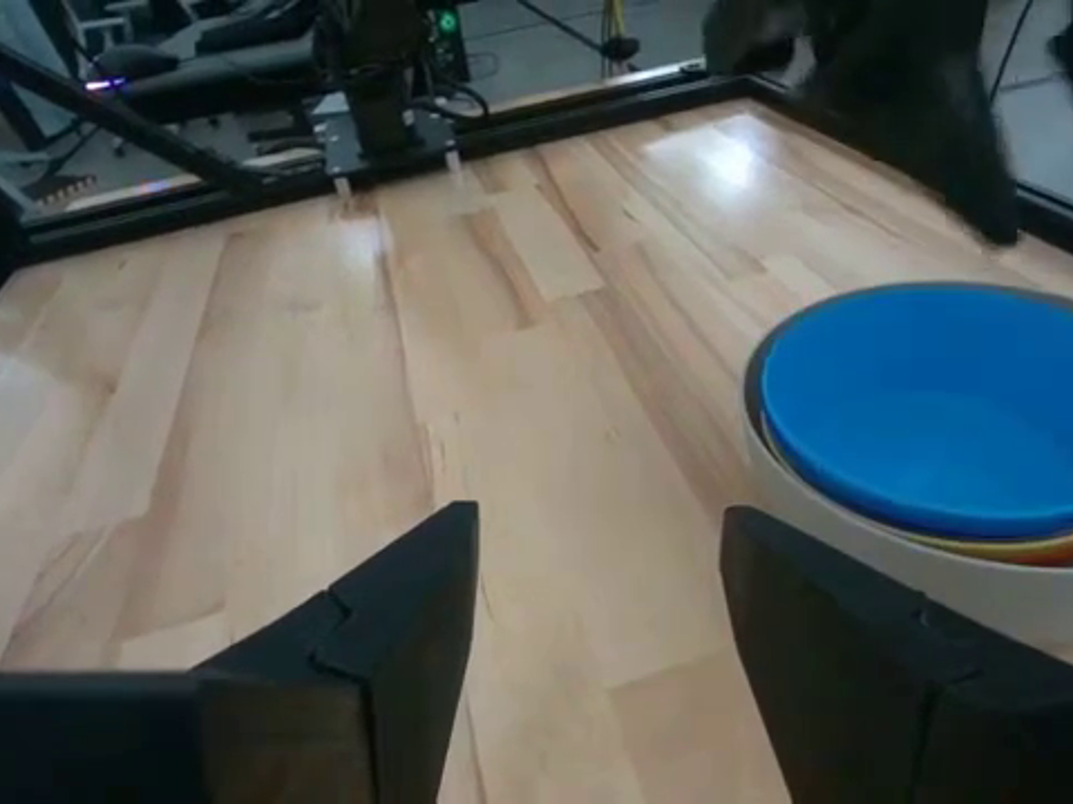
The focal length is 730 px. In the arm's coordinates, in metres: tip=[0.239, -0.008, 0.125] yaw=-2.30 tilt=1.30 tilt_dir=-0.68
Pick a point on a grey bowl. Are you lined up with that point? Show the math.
Grey bowl: at (1000, 590)
Going straight down, the gripper lands: below the image
Error right in the image ≈ 0.102 m
Error up in the image ≈ 0.054 m
Image right, in the arm's axes = (cos(yaw), sin(yaw)) = (cos(-2.30), sin(-2.30)) = (-0.666, -0.746)
Image up, in the arm's axes = (-sin(yaw), cos(yaw)) = (0.746, -0.666)
Move = error right · image right + error up · image up = 0.102 · (-0.666, -0.746) + 0.054 · (0.746, -0.666) = (-0.028, -0.112) m
Target = tip + move = (0.239, -0.008) + (-0.028, -0.112) = (0.211, -0.120) m
Distance to move = √((-0.028)² + (-0.112)²) = 0.115 m
Lined up (within 0.02 m)? 0.115 ≥ 0.02, so no
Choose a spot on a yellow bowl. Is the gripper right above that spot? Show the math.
Yellow bowl: at (1056, 546)
Going straight down, the gripper lands: below the image
Error right in the image ≈ 0.118 m
Error up in the image ≈ 0.061 m
Image right, in the arm's axes = (cos(yaw), sin(yaw)) = (cos(-2.30), sin(-2.30)) = (-0.666, -0.746)
Image up, in the arm's axes = (-sin(yaw), cos(yaw)) = (0.746, -0.666)
Move = error right · image right + error up · image up = 0.118 · (-0.666, -0.746) + 0.061 · (0.746, -0.666) = (-0.033, -0.129) m
Target = tip + move = (0.239, -0.008) + (-0.033, -0.129) = (0.206, -0.137) m
Distance to move = √((-0.033)² + (-0.129)²) = 0.133 m
Lined up (within 0.02 m)? 0.133 ≥ 0.02, so no
